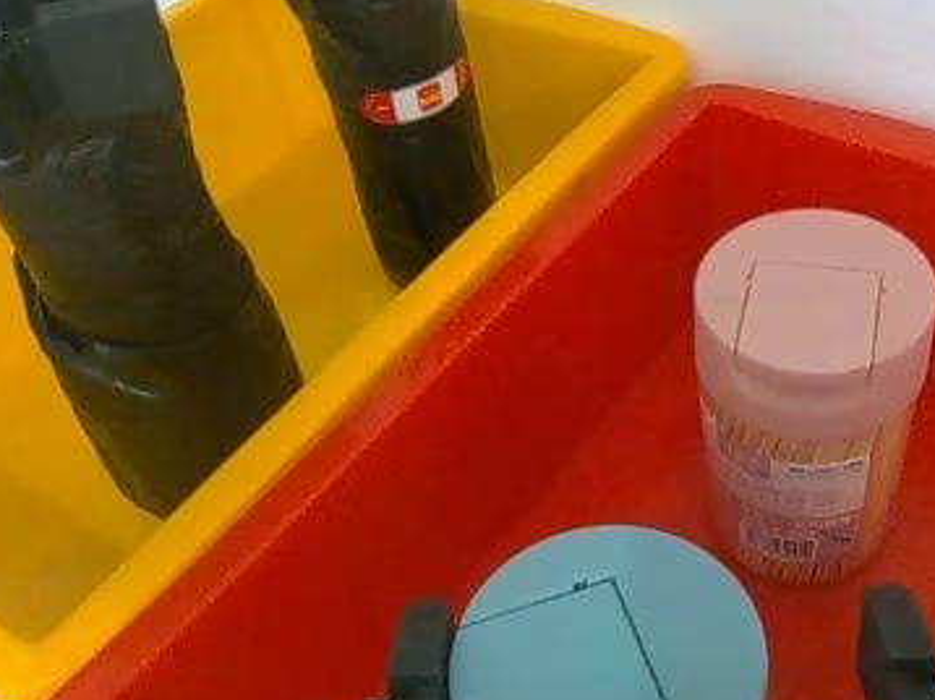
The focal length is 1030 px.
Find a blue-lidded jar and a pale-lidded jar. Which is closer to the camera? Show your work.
Blue-lidded jar: at (609, 672), depth ≈ 14.7 cm
Pale-lidded jar: at (816, 400), depth ≈ 20.1 cm
Comparison: 14.7 < 20.1
Answer: blue-lidded jar
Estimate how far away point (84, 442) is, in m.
0.30
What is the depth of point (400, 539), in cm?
23.1
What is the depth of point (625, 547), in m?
0.16
